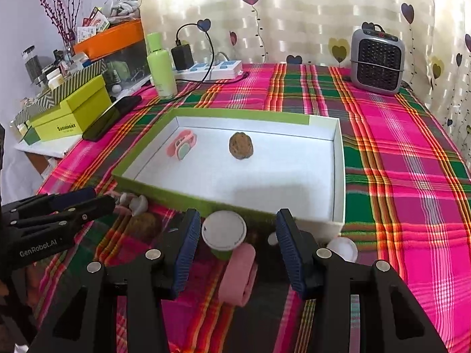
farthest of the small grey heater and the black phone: the black phone
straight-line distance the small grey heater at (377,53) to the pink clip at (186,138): 38.6 centimeters
